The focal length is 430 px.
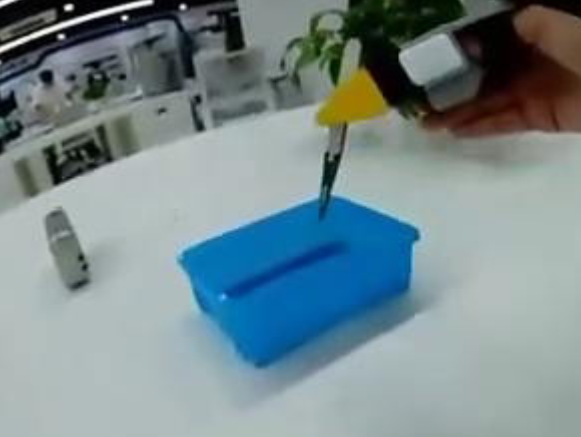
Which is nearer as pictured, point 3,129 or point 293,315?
point 293,315

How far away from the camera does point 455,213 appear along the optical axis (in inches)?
18.87

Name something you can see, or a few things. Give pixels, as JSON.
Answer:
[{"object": "container", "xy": [305, 275]}]

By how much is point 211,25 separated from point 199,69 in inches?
120.73

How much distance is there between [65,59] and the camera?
4.629 metres

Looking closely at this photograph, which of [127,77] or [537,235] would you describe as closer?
[537,235]

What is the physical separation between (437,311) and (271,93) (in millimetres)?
2800

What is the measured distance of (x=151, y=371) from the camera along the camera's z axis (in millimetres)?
294

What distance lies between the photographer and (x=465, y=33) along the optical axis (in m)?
0.194

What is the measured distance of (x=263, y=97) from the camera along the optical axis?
2.909 metres

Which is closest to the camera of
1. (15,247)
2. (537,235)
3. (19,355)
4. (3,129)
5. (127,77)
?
(19,355)

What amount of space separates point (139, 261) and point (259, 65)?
2.636m

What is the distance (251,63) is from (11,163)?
5.503 feet

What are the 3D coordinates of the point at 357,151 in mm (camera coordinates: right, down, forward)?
(119, -124, 753)

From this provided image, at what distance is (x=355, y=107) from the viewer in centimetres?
23.8

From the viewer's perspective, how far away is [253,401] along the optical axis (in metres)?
0.255

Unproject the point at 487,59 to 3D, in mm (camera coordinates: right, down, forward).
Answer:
(107, -96, 209)

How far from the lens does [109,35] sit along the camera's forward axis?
480.2cm
